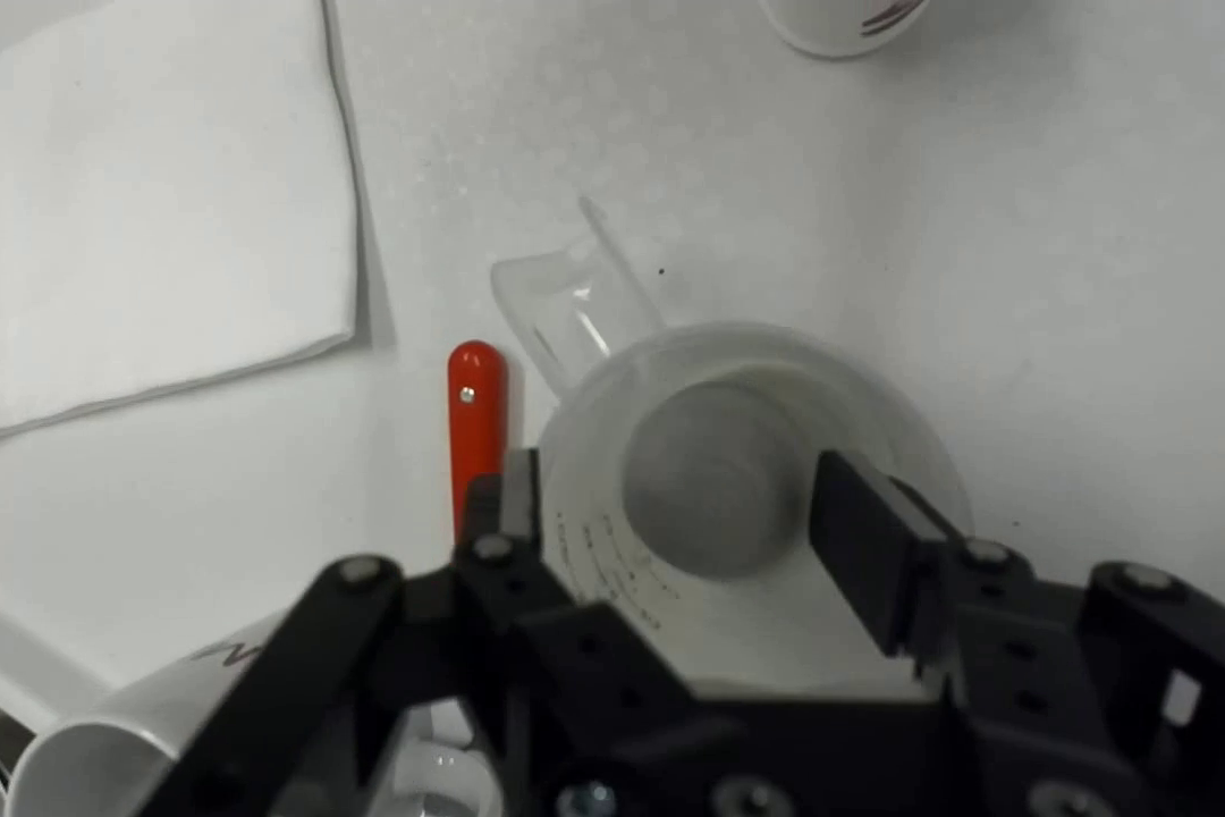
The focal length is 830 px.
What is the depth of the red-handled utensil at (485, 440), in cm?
25.8
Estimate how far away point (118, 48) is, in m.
0.313
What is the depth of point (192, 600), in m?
0.324
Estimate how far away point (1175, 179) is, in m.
0.201
